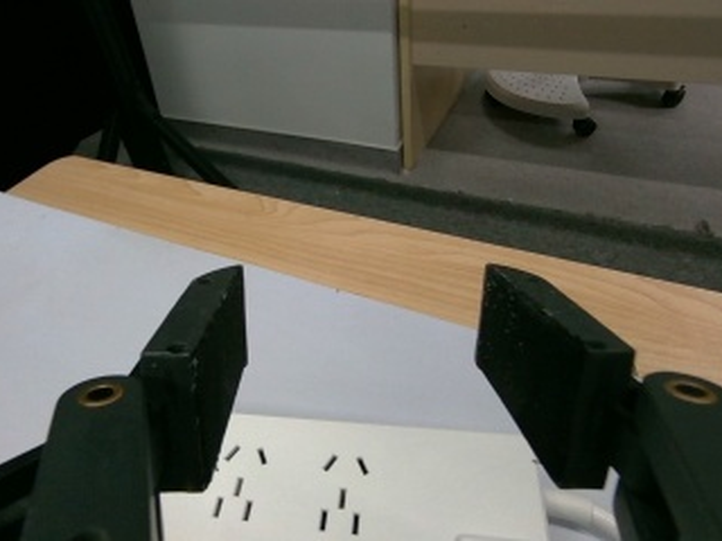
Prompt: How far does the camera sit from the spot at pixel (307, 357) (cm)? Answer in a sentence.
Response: Seen from the camera, the spot at pixel (307, 357) lies at a depth of 27.7 cm.

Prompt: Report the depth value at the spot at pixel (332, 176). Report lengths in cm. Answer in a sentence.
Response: From the viewpoint of this photo, the spot at pixel (332, 176) is 153.8 cm away.

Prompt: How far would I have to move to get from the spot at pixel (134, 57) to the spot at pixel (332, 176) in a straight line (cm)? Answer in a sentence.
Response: The spot at pixel (134, 57) and the spot at pixel (332, 176) sit about 68.6 cm from each other.

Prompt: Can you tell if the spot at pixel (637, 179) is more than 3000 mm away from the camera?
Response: no

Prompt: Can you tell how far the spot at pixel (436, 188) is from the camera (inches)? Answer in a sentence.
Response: The distance between the lens and the spot at pixel (436, 188) is 57.0 in.

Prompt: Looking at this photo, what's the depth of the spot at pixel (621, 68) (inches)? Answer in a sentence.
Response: In this image, the depth of the spot at pixel (621, 68) is roughly 45.1 in.

